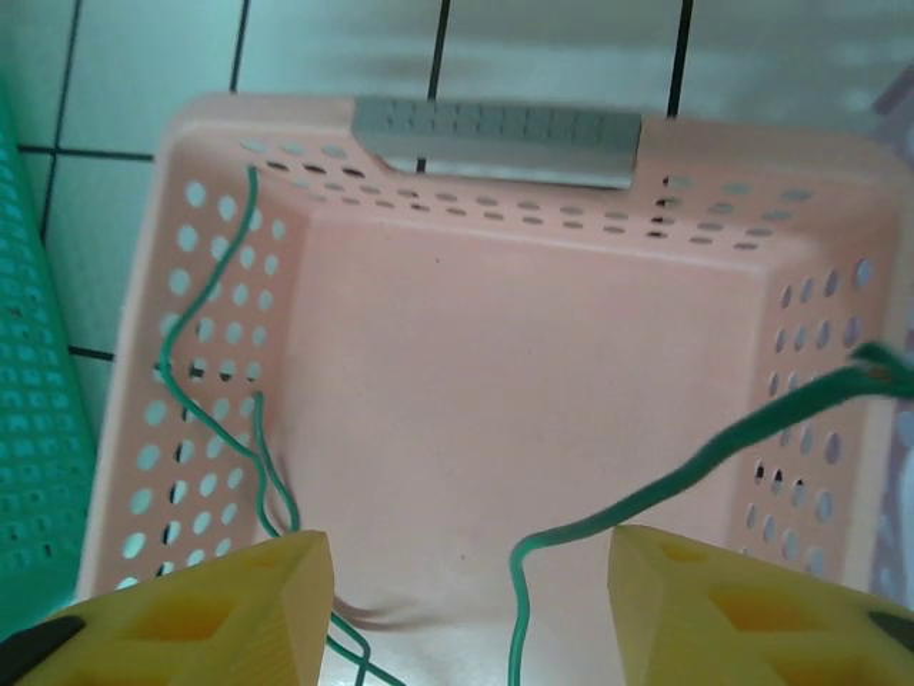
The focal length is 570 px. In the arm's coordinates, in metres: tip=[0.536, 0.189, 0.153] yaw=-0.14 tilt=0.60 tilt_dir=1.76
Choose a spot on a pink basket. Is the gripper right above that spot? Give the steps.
Pink basket: at (541, 356)
Going straight down, the gripper lands at: (540, 469)
Gap right in the picture ≈ 0.003 m
Gap up in the picture ≈ 0.044 m
Picture right, in the arm's axes = (cos(yaw), sin(yaw)) = (cos(-0.14), sin(-0.14)) = (0.990, -0.140)
Picture up, in the arm's axes = (-sin(yaw), cos(yaw)) = (0.140, 0.990)
Move = gap right * picture right + gap up * picture up = 0.003 * (0.990, -0.140) + 0.044 * (0.140, 0.990) = (0.009, 0.043) m
Target = tip + move = (0.536, 0.189) + (0.009, 0.043) = (0.545, 0.232) m
Length of the move = sqrt(0.009^2 + 0.043^2) = 0.044 m
Lined up (within 0.02 m)? 0.044 >= 0.02, so no
